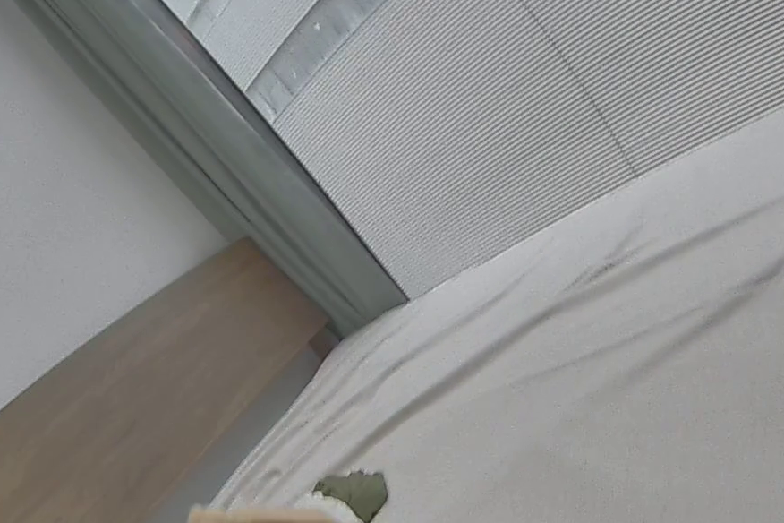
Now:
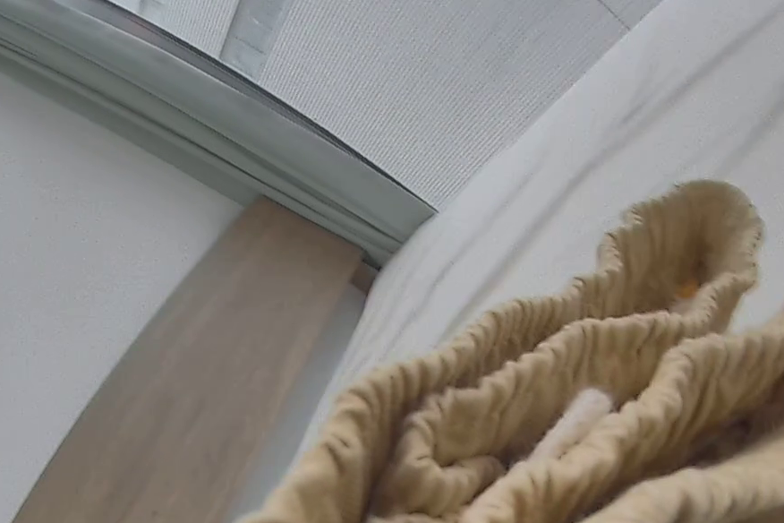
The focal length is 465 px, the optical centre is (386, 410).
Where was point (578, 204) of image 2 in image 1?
[532, 342]
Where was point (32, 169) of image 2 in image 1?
[41, 143]
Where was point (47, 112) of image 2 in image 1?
[73, 91]
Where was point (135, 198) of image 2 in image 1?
[129, 203]
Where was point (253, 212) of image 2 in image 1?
[235, 251]
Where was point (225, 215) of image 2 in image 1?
[208, 246]
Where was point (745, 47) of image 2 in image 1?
[719, 237]
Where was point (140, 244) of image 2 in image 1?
[120, 249]
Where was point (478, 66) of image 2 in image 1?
[481, 179]
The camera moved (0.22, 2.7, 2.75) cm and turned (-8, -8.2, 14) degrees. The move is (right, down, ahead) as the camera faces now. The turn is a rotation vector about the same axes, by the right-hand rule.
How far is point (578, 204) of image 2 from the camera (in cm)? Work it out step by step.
Match in image 1: (532, 342)
Lens distortion: too large to triangulate
Depth by eye ≈ 50.5 cm
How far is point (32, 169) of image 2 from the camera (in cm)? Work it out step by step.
Match in image 1: (41, 143)
Lens distortion: too large to triangulate
Depth by eye ≈ 106.5 cm
